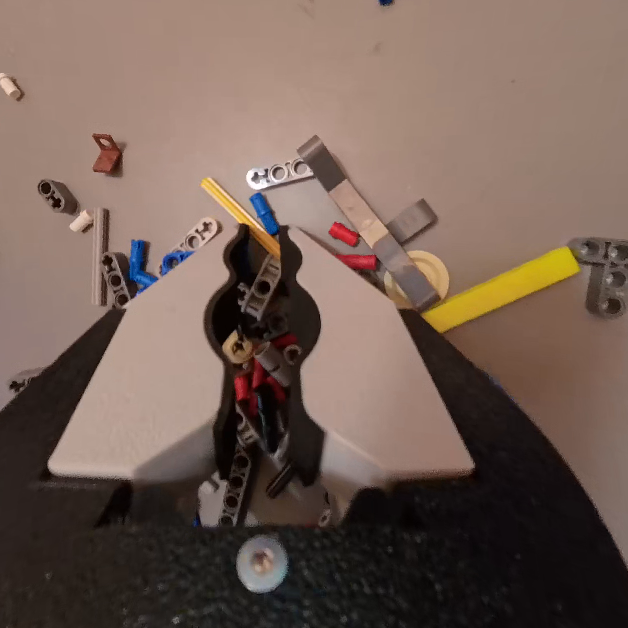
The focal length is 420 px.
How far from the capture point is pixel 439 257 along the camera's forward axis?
0.147 meters

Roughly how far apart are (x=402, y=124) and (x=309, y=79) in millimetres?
37

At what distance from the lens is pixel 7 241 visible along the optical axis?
0.165m

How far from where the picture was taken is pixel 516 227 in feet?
0.470

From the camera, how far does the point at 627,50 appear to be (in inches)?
5.18

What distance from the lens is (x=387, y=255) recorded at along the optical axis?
0.139 metres

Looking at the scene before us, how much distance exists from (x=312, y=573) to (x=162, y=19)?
0.179m

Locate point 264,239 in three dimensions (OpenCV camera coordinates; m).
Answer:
(-0.018, -0.027, 0.147)

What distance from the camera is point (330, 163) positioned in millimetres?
139

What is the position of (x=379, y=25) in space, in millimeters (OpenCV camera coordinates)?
(22, -99, 138)

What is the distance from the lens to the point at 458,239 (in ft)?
0.478

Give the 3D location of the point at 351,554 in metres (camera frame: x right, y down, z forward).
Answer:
(0.004, 0.029, 0.055)

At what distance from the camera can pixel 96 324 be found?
0.088 meters

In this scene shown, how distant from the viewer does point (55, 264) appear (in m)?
0.164

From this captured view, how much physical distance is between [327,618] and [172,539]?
0.020 metres
